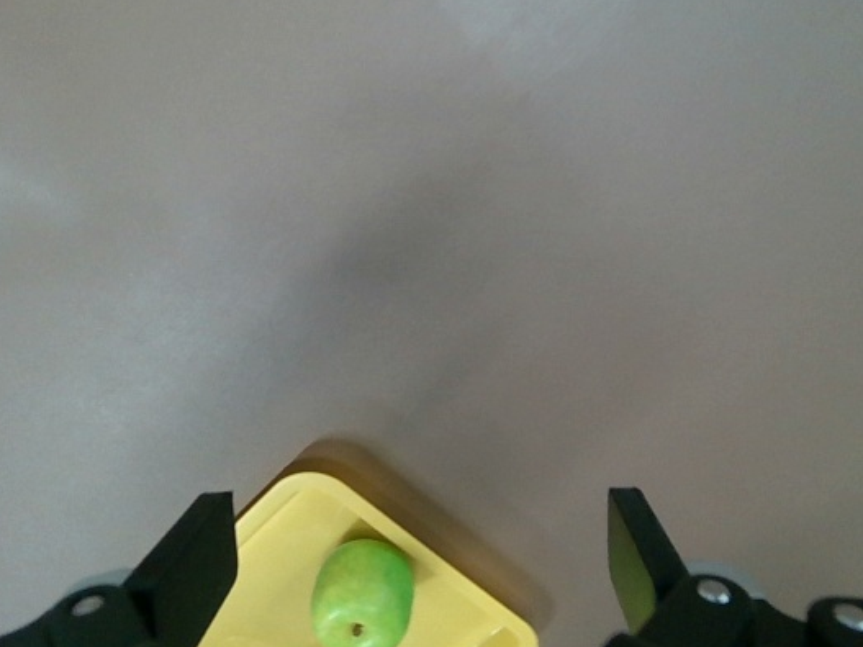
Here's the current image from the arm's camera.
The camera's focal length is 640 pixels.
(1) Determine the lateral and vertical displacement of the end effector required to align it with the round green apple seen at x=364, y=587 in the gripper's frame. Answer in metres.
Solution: It's 0.059 metres left and 0.203 metres down in the gripper's frame.
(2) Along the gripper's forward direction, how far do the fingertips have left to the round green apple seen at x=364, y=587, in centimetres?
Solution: Estimated 27.3 centimetres.
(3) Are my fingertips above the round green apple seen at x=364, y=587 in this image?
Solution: Yes.
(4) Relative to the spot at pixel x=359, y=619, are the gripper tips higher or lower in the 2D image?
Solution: The gripper tips are higher in the 2D image.
